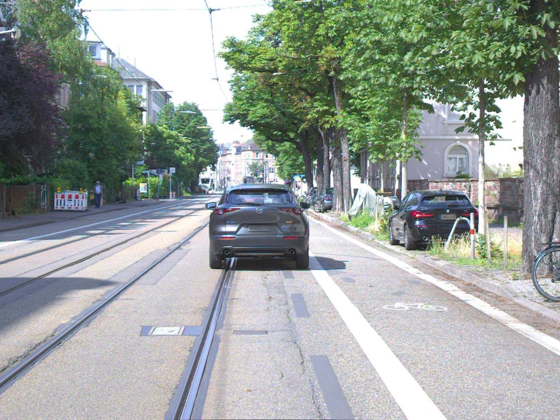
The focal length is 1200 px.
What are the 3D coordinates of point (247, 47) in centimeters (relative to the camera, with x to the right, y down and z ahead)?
(-160, -808, 5998)

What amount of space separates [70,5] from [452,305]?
5839 cm

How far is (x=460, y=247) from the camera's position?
964 inches

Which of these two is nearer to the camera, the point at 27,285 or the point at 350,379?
the point at 350,379

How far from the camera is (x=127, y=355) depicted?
34.2ft

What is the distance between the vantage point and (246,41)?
2369 inches

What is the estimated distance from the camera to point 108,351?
10676mm

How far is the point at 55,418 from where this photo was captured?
7621mm

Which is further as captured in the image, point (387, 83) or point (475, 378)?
point (387, 83)

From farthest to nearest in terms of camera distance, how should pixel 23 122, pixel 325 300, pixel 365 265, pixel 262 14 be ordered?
pixel 262 14, pixel 23 122, pixel 365 265, pixel 325 300

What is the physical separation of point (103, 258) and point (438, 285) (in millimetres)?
8384

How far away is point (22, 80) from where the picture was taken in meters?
52.1

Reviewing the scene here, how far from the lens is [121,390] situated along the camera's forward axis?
8.69 metres

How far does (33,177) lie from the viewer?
66929 mm

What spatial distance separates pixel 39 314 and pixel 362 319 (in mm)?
3667

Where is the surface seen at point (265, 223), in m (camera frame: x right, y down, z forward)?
(-0.25, 0.23, 20.40)

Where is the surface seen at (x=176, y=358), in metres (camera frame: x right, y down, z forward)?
(-0.88, 1.26, 10.22)

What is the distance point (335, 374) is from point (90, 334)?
327cm

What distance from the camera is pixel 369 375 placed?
9565mm

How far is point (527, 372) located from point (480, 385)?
2.74 ft

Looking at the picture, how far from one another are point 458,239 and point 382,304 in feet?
33.5

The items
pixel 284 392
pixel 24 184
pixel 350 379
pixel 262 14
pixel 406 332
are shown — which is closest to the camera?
pixel 284 392

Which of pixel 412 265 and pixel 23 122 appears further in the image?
pixel 23 122
